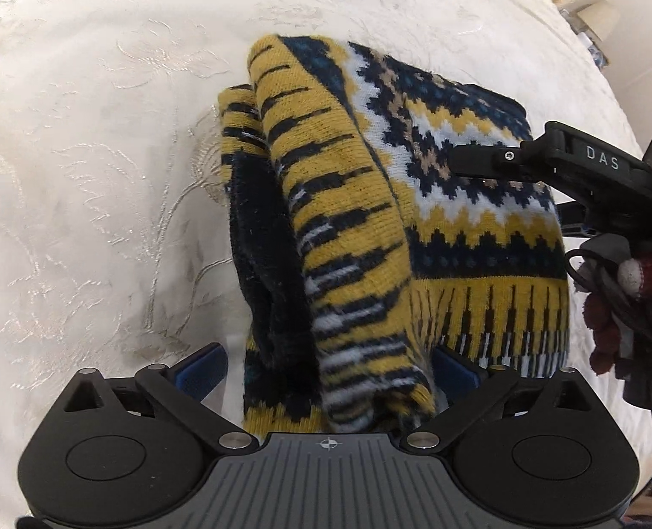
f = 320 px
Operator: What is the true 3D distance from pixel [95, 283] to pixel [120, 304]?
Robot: 1.6 cm.
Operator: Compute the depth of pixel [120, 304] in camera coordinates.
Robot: 11.8 cm.
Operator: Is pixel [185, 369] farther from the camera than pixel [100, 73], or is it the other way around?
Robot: Pixel [100, 73].
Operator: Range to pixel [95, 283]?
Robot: 11.4 cm.
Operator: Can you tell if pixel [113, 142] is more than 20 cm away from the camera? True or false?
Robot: False.
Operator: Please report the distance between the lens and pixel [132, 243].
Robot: 12.5 cm.
